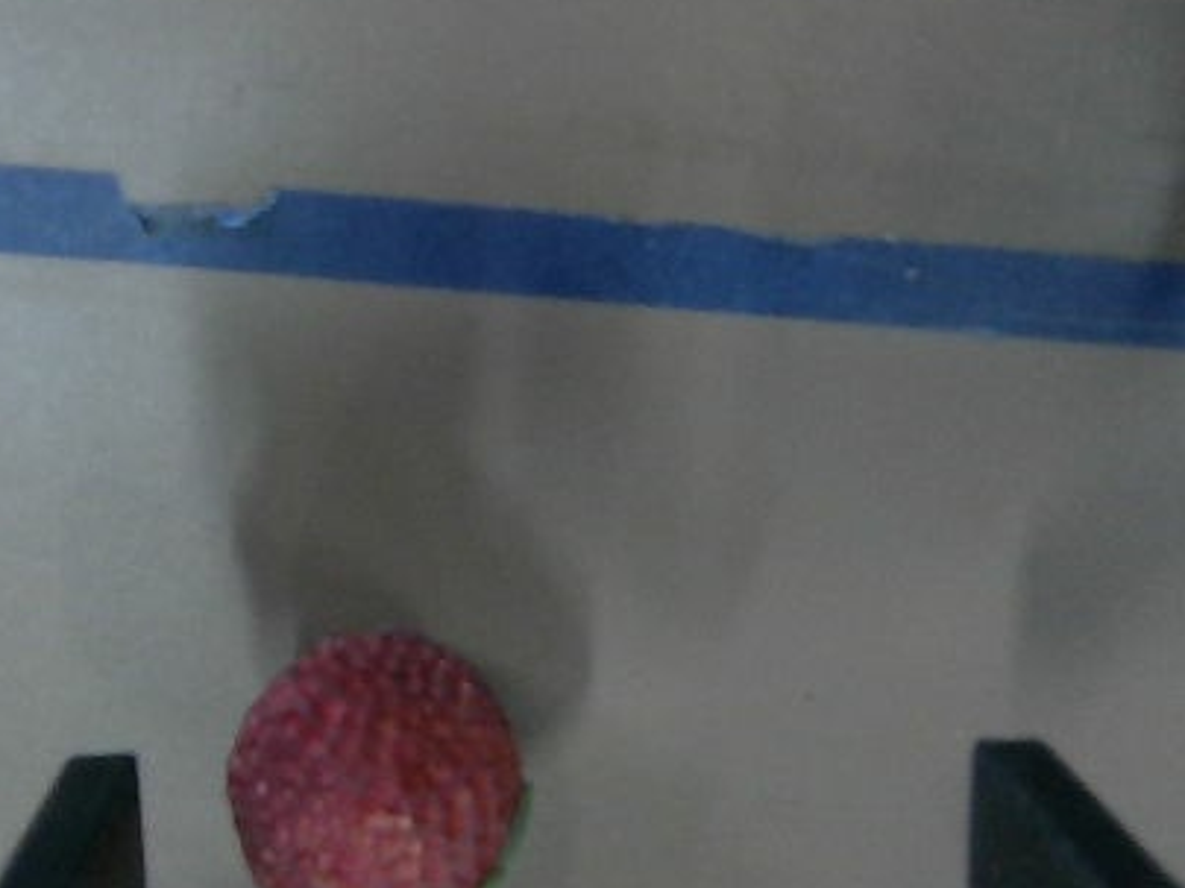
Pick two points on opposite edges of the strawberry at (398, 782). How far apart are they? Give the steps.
True size: about 3.1 cm
Edge pixels: (230, 782), (520, 782)
Size in the image = 520 - 230 = 290 px
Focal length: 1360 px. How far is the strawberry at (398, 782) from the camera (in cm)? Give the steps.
Distance from the camera = focal length * true size / size in the image = 1360 * 3.1 / 290 = 14.5 cm
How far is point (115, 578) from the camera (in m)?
0.159
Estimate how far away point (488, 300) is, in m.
0.145
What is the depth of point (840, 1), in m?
0.133
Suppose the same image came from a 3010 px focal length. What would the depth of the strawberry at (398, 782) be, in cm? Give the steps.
Distance from the camera = focal length * true size / size in the image = 3010 * 3.1 / 290 = 32.2 cm
